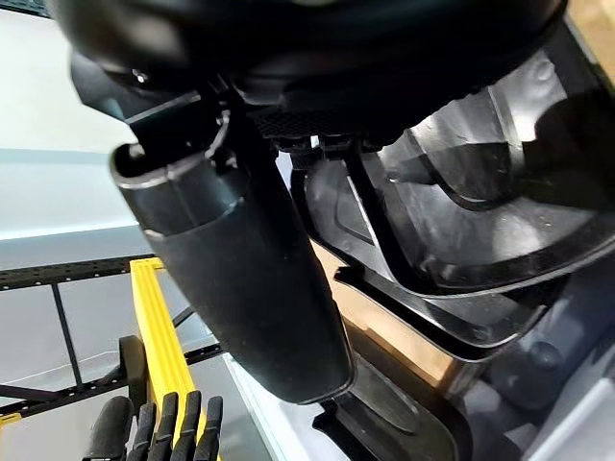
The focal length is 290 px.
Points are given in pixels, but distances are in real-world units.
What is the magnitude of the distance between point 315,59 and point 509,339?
0.840ft

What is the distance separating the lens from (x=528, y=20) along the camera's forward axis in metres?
0.05

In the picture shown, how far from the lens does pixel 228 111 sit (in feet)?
0.19

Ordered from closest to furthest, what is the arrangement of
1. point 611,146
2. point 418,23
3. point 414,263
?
point 418,23 < point 611,146 < point 414,263

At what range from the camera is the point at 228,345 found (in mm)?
83

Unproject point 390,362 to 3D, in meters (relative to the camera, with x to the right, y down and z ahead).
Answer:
(0.093, 0.139, 0.319)

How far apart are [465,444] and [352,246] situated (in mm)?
214

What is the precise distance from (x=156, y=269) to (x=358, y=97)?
0.88 m

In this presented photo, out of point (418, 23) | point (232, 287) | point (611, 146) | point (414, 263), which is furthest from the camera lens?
point (414, 263)

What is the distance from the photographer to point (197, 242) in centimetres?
6.5

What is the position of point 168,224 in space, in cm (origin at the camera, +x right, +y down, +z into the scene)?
(-3.0, -0.3, 6.3)

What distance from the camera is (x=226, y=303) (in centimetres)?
7.4

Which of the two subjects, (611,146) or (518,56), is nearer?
(518,56)

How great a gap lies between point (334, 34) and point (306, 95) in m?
0.01

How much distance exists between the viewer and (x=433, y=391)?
289 millimetres

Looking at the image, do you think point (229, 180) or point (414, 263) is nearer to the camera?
point (229, 180)

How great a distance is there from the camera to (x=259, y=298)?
75 millimetres

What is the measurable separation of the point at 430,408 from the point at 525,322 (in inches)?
4.81

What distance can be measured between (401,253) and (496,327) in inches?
3.68

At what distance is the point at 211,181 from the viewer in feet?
0.20

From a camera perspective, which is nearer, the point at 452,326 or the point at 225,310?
the point at 225,310

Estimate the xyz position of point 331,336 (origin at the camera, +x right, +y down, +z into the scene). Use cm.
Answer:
(0.8, 3.3, 9.4)

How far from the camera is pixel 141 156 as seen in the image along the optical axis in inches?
2.42
